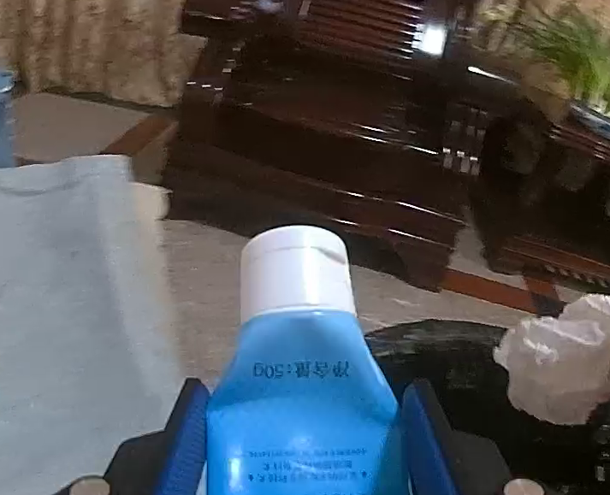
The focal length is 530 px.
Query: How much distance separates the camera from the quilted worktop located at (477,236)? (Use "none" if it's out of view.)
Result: none
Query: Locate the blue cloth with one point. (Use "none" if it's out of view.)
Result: (4,304)
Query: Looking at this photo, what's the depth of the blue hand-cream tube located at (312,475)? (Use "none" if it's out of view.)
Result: about 0.100 m
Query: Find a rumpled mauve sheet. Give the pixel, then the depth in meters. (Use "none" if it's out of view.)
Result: none
